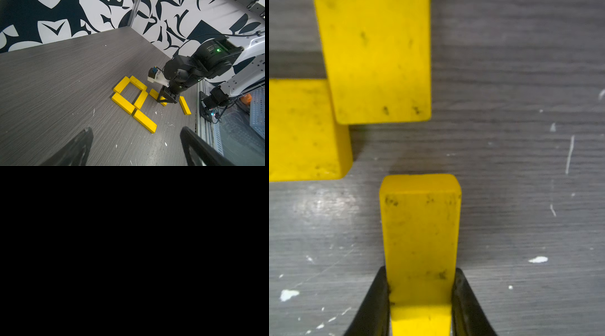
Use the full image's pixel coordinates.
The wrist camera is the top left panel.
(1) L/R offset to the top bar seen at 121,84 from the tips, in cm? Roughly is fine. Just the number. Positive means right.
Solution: -5
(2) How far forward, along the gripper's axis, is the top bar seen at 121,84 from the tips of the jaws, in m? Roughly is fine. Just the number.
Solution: 0.27
